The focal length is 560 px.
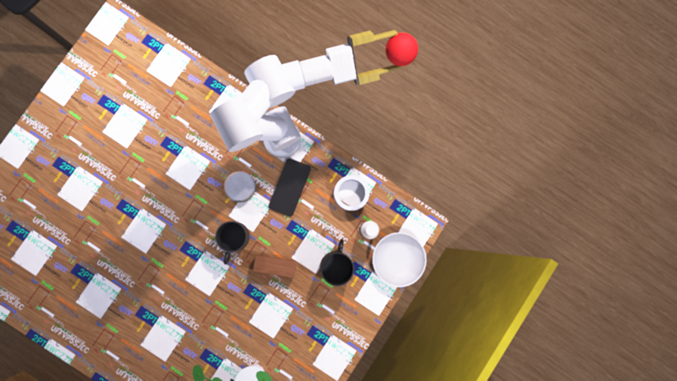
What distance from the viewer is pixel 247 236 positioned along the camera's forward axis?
151.1 centimetres

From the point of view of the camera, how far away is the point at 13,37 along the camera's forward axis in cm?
228.6

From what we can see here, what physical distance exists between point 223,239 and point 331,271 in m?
0.315

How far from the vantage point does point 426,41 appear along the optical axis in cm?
238.0

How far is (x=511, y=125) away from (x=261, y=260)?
1.346 meters

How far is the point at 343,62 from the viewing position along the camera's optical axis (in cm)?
121.6

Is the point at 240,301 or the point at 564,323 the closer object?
the point at 240,301

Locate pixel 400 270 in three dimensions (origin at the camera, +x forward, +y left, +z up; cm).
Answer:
(158.6, -17.4, -22.5)

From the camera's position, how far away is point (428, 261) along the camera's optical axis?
231.1 centimetres

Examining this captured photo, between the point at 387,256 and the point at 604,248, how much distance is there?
1.242 metres

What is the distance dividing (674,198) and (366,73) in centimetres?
179.5

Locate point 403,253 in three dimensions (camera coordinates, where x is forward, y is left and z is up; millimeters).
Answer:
(1590, -185, -179)

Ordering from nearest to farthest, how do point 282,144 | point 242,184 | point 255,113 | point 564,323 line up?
point 255,113 → point 282,144 → point 242,184 → point 564,323

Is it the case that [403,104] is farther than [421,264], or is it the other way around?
[403,104]

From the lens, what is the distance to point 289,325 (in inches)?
61.48

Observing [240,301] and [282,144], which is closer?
[282,144]

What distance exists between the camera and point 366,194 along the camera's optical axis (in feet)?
5.093

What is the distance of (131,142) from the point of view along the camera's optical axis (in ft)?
5.168

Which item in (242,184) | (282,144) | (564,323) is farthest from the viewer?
(564,323)

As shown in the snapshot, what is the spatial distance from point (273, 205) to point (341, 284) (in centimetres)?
29.6

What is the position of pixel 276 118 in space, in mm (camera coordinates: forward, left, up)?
(1344, 149, 173)

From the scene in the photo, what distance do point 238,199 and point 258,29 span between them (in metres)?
1.063

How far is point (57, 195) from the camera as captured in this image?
1554 mm
